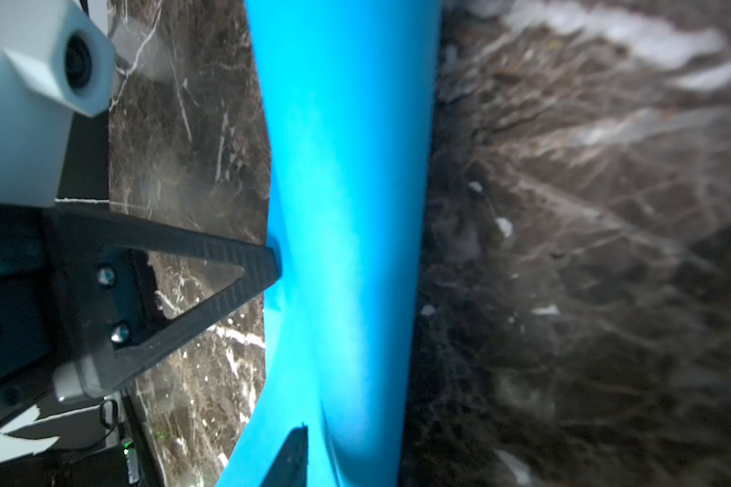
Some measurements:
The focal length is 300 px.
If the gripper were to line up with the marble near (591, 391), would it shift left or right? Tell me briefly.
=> Going by the photo, right.
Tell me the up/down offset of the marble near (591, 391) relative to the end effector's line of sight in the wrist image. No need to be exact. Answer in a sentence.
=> Offset is 4 centimetres up.
